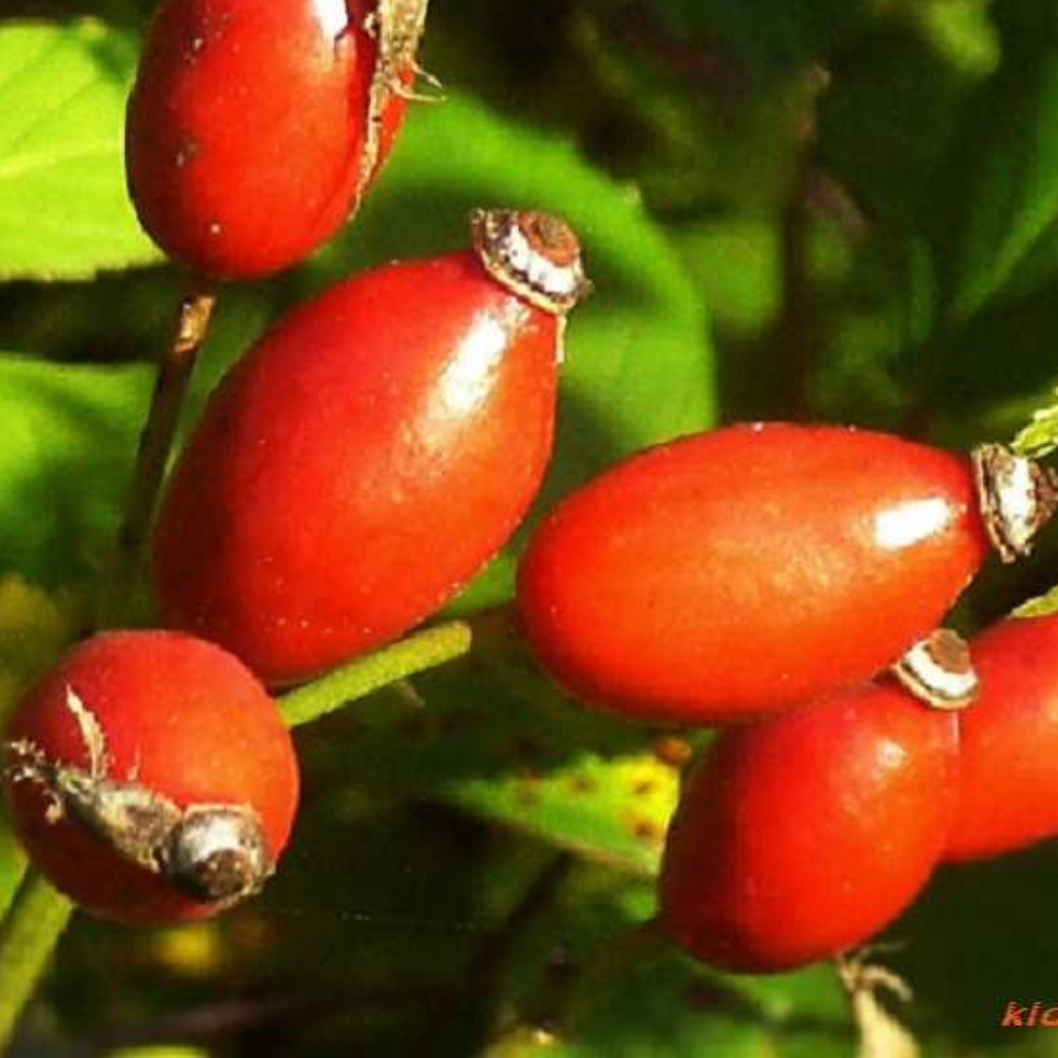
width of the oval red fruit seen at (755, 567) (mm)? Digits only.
12

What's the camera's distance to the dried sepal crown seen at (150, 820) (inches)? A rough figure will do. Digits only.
5

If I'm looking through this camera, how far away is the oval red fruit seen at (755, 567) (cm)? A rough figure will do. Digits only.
13

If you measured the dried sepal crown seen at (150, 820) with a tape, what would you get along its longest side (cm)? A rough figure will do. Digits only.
1

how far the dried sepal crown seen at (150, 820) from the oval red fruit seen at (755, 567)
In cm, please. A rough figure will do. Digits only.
3

